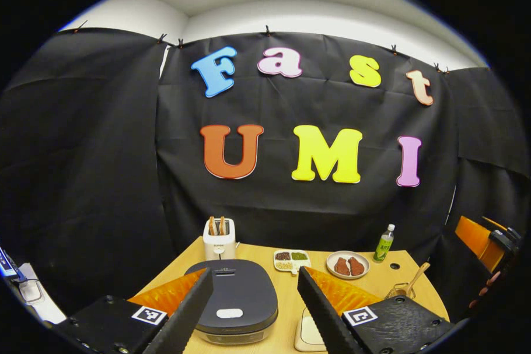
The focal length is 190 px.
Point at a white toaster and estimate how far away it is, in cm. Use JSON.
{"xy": [219, 243], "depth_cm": 60.8}
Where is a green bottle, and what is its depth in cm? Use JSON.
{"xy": [384, 243], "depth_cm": 65.0}
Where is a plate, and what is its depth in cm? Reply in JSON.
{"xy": [348, 265], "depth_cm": 67.6}
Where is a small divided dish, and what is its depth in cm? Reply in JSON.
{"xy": [291, 260], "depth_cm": 73.0}
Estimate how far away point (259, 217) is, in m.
0.929
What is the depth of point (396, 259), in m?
0.691
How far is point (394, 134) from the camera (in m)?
0.735
